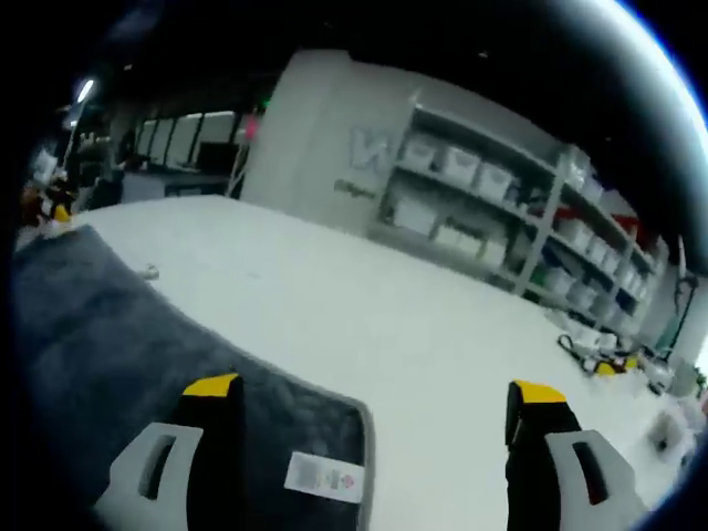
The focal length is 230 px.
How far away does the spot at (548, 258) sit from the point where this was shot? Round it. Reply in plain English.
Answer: Maybe 2.6 m.
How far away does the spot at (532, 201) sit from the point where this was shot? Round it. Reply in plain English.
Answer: Maybe 2.4 m.
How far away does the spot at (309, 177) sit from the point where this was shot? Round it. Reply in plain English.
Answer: Maybe 2.7 m.
